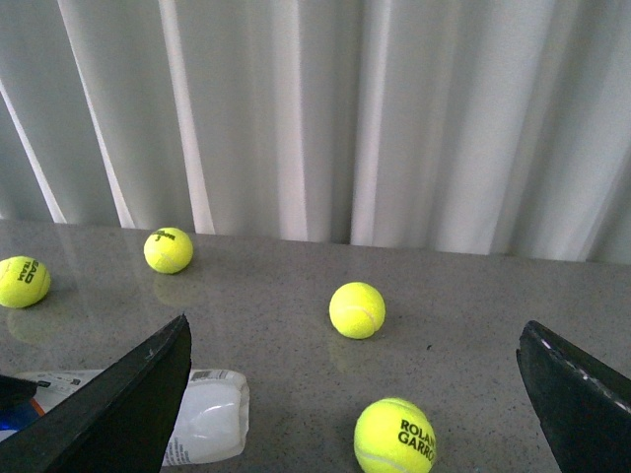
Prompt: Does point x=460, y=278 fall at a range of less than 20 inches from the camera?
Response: No.

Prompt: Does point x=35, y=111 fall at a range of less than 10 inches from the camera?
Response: No.

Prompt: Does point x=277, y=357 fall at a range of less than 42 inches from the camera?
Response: Yes.

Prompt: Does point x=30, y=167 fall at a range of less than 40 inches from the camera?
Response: Yes.

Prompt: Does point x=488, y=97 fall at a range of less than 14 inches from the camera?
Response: No.

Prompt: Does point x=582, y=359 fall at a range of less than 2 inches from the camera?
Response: No.

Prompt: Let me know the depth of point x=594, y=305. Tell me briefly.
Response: Point x=594, y=305 sits about 21.4 inches away.

